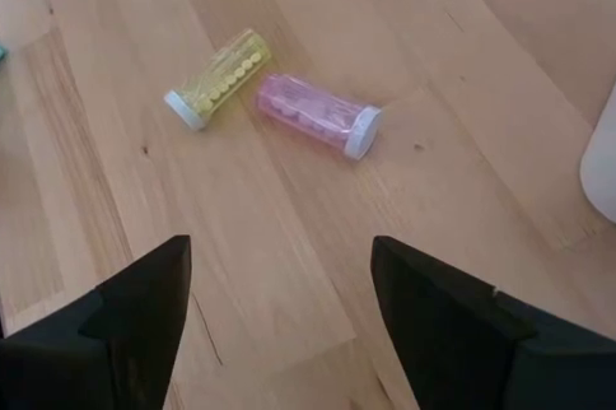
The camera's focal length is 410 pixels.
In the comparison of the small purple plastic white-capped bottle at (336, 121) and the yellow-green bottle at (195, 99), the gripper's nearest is the small purple plastic white-capped bottle.
